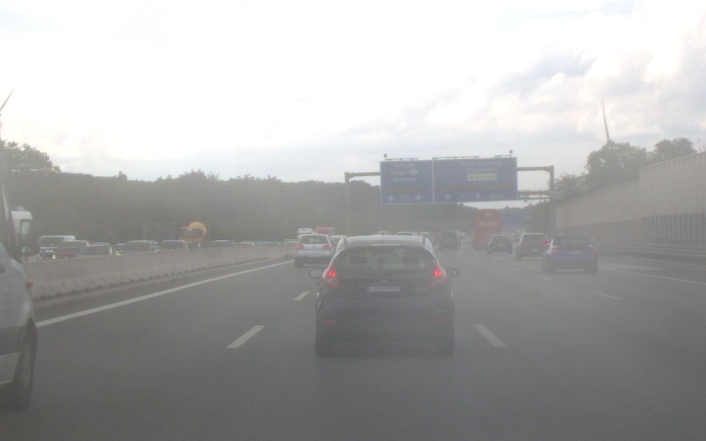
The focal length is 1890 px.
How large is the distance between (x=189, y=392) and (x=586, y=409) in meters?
3.95

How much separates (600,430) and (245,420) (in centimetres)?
289

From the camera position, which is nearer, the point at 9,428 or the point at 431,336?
the point at 9,428

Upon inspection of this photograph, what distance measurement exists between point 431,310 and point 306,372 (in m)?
1.53

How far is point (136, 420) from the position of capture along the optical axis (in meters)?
15.1

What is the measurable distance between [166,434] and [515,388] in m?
4.78

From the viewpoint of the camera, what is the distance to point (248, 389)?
58.5 feet

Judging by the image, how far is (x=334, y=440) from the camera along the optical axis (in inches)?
527

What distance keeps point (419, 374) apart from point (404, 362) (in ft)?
5.17

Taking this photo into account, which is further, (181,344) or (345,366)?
(181,344)

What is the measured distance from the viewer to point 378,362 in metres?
21.2

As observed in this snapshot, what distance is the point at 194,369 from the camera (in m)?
20.4

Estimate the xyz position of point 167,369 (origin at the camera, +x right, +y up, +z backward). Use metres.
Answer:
(-2.00, -1.60, -20.40)

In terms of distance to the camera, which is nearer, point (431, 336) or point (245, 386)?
point (245, 386)

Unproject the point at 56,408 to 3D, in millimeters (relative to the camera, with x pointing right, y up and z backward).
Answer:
(-2523, -1587, -16130)

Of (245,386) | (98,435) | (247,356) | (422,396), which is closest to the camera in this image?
(98,435)

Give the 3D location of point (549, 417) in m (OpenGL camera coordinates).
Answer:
(1.58, -1.57, -15.15)

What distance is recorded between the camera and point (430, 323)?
20.7 metres

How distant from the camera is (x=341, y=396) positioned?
17.2 metres

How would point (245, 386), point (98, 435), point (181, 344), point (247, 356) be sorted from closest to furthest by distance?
point (98, 435)
point (245, 386)
point (247, 356)
point (181, 344)

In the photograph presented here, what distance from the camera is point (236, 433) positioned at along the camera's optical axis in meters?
14.1

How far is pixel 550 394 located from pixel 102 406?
413 cm

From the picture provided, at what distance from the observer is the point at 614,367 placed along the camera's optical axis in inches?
801
